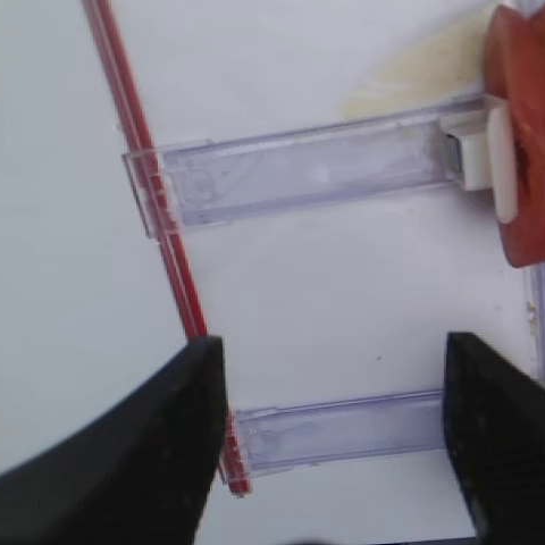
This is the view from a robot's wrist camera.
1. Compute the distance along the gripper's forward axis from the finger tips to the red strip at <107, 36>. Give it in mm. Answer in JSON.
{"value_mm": 141}
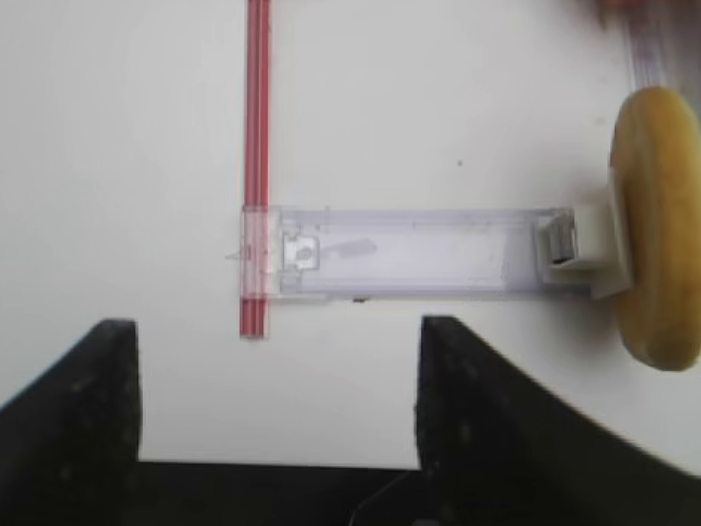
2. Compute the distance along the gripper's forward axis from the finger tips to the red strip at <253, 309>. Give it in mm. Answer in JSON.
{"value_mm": 160}
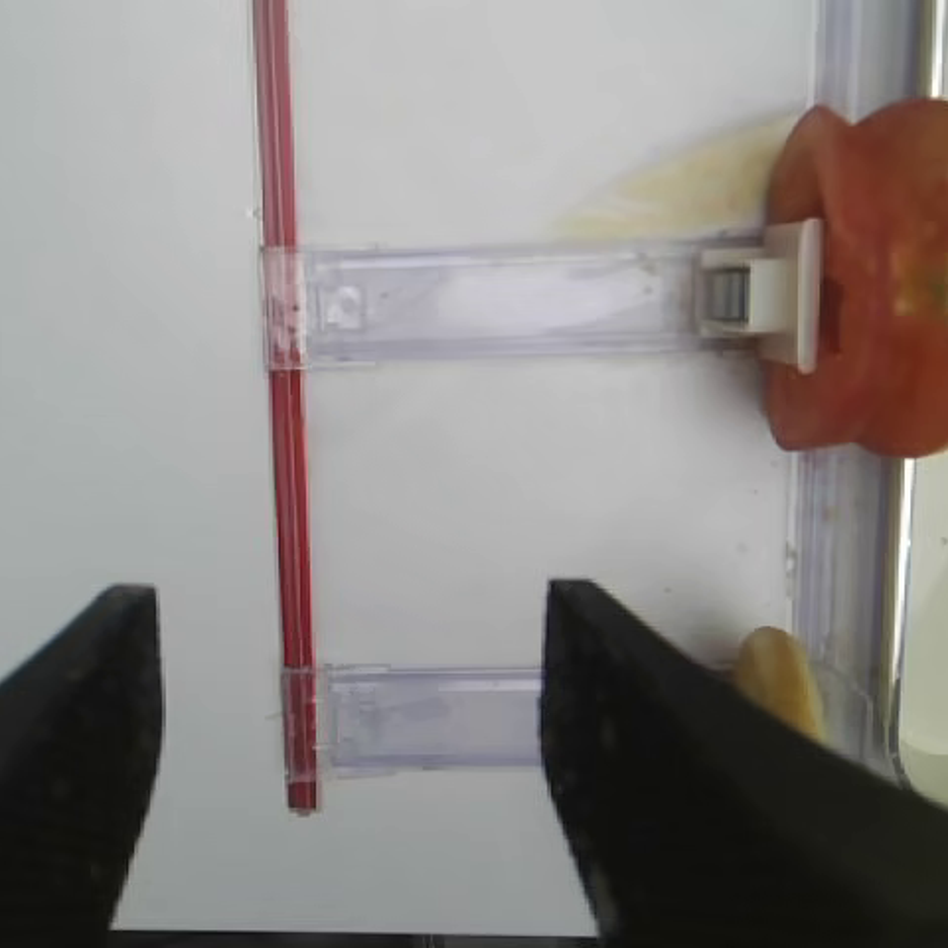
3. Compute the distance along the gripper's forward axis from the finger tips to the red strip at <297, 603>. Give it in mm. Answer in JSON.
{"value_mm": 179}
